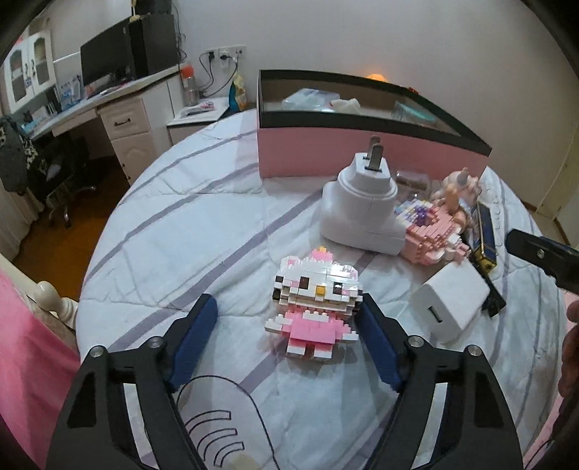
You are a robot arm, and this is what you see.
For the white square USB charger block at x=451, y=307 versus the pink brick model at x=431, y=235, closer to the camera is the white square USB charger block.
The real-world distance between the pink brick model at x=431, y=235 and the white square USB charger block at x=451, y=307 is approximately 1.8 inches.
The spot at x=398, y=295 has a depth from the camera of 4.6 inches.
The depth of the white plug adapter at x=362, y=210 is 4.7 inches.
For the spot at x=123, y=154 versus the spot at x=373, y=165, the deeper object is the spot at x=123, y=154.
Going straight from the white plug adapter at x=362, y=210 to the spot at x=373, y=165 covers 1.0 inches.
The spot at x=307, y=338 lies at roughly 3.4 inches from the camera.
